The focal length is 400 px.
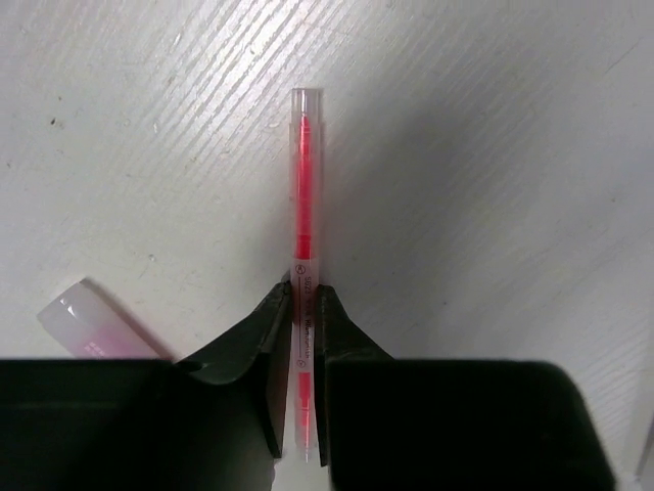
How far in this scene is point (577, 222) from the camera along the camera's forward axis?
13.6cm

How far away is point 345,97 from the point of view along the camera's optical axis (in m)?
0.123

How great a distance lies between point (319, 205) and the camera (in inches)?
5.37

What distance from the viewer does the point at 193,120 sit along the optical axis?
0.416 feet

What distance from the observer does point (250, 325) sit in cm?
10.1

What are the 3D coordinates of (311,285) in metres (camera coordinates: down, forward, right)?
(0.013, 0.147, -0.003)

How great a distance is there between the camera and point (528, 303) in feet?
0.489

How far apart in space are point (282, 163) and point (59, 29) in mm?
76

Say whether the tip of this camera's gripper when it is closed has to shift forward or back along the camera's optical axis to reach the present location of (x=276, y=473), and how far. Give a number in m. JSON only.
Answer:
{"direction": "forward", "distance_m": 0.041}

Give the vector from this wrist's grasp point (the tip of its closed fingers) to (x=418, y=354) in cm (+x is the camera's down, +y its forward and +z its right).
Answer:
(2.5, 1.1, 4.5)

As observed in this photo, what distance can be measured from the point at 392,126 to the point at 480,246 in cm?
5.3

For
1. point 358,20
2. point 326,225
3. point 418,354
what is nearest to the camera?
point 358,20

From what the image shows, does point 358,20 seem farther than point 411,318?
No

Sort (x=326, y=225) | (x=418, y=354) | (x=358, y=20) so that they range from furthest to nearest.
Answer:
(x=418, y=354) > (x=326, y=225) > (x=358, y=20)

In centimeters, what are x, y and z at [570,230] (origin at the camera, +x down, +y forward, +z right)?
(-0.6, 13.7, 8.7)

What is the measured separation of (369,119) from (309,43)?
0.093ft

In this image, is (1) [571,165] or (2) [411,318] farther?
(2) [411,318]

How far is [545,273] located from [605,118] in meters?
0.054

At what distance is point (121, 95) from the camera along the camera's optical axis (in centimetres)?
12.4

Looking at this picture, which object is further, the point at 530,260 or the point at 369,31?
the point at 530,260

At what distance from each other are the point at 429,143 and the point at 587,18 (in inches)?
2.10

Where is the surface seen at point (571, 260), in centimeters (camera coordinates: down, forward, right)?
(0.4, 14.2, 9.0)

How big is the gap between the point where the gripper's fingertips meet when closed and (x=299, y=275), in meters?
0.008

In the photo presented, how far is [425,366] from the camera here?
0.110ft

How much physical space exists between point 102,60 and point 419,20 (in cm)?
9.5

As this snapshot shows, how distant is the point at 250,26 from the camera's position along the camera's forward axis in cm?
11.6

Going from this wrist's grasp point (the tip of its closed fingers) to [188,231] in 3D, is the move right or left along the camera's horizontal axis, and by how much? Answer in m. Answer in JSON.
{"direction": "left", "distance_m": 0.041}
